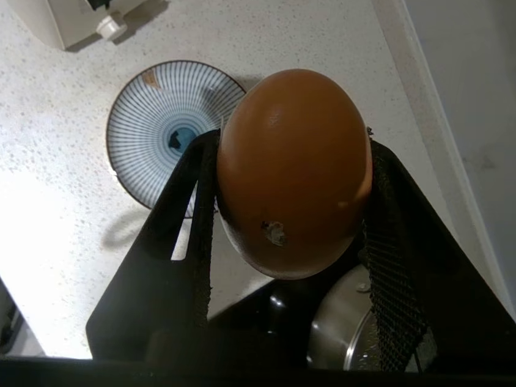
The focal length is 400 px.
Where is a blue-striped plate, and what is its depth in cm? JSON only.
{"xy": [175, 103], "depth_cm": 44.0}
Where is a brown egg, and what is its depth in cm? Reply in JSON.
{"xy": [276, 238], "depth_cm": 10.3}
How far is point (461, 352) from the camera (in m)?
0.066
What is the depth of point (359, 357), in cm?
40.5
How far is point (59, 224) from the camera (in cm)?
41.2
